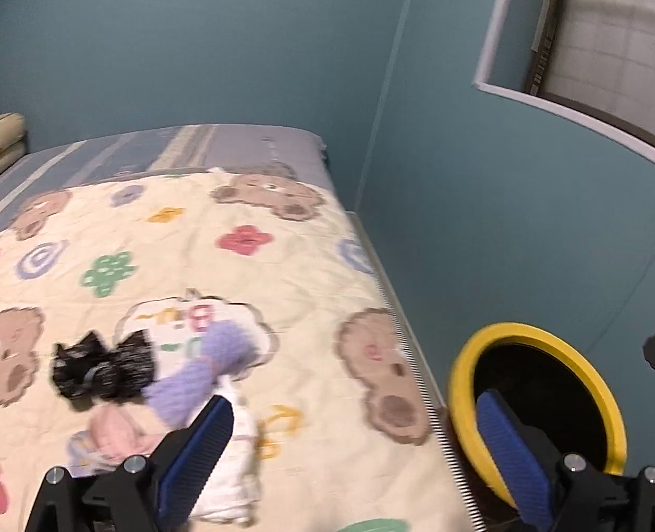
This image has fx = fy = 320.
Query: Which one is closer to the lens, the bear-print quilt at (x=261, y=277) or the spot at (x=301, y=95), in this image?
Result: The bear-print quilt at (x=261, y=277)
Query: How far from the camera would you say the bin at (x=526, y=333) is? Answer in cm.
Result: 37.3 cm
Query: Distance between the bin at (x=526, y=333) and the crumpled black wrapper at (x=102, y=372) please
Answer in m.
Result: 0.521 m
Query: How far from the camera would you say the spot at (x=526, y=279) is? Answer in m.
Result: 0.598 m
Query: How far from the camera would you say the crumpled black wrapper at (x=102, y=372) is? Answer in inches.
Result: 10.0 in
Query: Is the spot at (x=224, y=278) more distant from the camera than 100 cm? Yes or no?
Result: No
